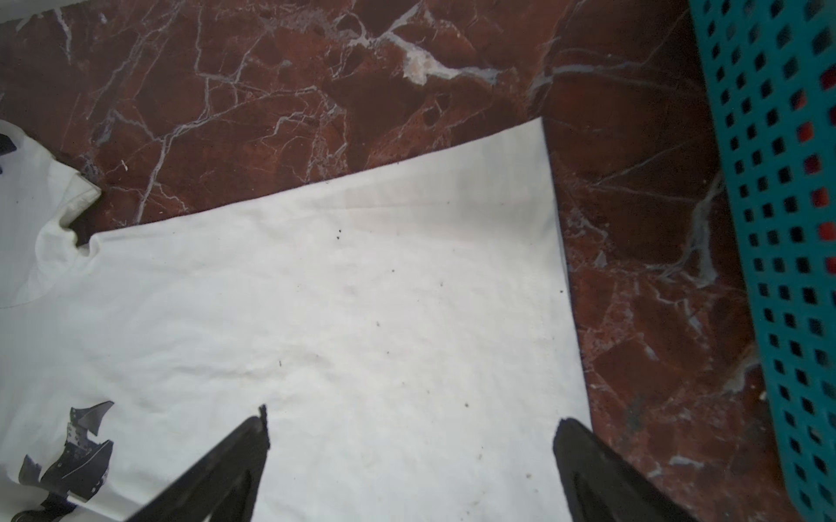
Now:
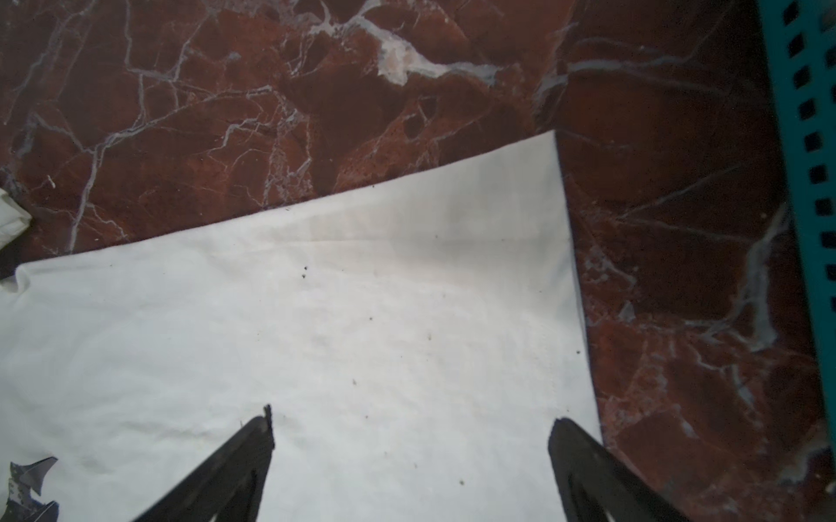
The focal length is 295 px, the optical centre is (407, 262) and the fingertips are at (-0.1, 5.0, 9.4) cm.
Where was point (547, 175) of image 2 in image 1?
[536, 153]
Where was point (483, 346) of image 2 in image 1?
[485, 290]
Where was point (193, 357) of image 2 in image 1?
[241, 308]
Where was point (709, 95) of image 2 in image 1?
[661, 90]
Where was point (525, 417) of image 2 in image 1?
[519, 347]
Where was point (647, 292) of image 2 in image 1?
[616, 243]
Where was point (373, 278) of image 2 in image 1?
[396, 237]
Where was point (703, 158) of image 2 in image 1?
[658, 139]
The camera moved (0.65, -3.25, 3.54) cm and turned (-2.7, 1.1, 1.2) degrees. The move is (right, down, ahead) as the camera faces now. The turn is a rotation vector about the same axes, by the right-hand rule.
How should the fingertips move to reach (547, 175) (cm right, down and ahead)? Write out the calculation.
Match in image 1: (536, 153)
Lens distortion: small, but non-square pixels can throw off triangulation
Estimated depth ~ 13.9 cm
Right of the camera ~ 6.6 cm
Down from the camera ~ -3.9 cm
From the fingertips = (right, down, depth) - fingertips = (6.6, -3.9, 13.9) - (-0.1, 5.0, 9.4) = (6.7, -8.9, 4.5) cm
If I closed now, would that point be between the fingertips? no
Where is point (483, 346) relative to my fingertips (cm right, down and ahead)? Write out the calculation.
Match in image 1: (485, 290)
Lens distortion: small
Corrected for the turn = (485, 290) rotated by (2.7, -1.1, -1.2) degrees = (479, 274)
Shift in y = 274 - 346 = -72 px
Pixels from centre = 274 - 262 = 12 px
Depth = (focal length * move down - pixels from centre * move ahead) / shift = (295 * (-3.25) - 12 * 3.54) / (-72) = (-958.75 - 42.48) / (-72) = -1001.23 / (-72) = 13.9 cm
Right of the camera ~ 3.6 cm
Down from the camera ~ 3.7 cm
From the fingertips = (right, down, depth) - fingertips = (3.6, 3.7, 13.9) - (-0.1, 5.0, 9.4) = (3.7, -1.3, 4.5) cm
If I closed now, would that point be between the fingertips? no
